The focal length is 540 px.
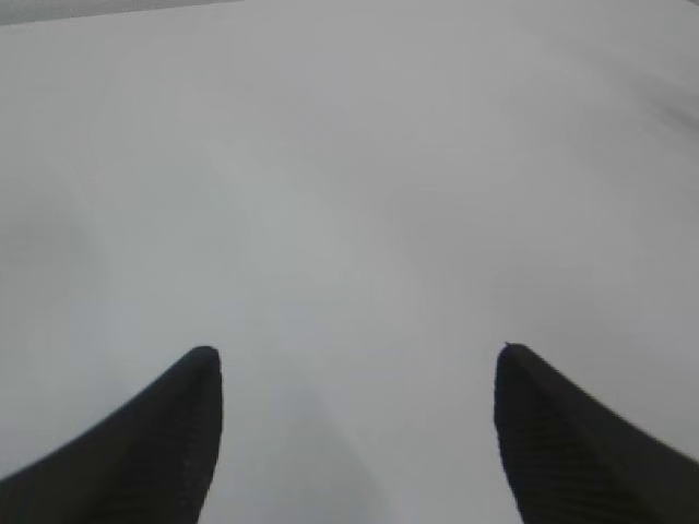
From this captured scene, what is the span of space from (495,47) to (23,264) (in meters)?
0.38

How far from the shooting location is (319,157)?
296 millimetres

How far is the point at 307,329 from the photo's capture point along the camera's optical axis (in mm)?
213

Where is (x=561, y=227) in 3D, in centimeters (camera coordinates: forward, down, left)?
(28.5, -0.9, -11.2)

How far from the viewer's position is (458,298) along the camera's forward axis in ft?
0.78

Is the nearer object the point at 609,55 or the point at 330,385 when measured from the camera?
the point at 330,385

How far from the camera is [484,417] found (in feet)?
0.65

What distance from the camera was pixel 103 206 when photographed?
0.24 metres

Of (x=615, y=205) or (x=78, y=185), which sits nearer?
(x=78, y=185)

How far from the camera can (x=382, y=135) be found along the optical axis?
0.32m

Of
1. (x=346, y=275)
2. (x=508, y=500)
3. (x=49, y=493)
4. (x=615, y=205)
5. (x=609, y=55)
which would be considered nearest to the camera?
(x=49, y=493)

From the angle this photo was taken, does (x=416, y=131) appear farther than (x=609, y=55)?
No

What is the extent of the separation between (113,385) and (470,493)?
0.12 meters

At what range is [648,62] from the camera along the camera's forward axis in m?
0.47

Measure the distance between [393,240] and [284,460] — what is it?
117mm

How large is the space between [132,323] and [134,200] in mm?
71

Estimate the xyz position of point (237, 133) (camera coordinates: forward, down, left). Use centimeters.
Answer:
(30.1, -6.2, 6.3)

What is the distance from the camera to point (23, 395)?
0.580 ft

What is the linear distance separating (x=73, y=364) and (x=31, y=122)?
155 millimetres

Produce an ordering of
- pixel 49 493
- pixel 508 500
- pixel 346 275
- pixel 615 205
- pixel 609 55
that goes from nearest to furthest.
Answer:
pixel 49 493, pixel 508 500, pixel 346 275, pixel 615 205, pixel 609 55

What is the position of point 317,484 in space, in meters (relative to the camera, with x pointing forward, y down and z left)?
(0.171, 0.076, 0.010)

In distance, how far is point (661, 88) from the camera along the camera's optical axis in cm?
43.2

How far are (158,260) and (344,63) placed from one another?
21.8 cm
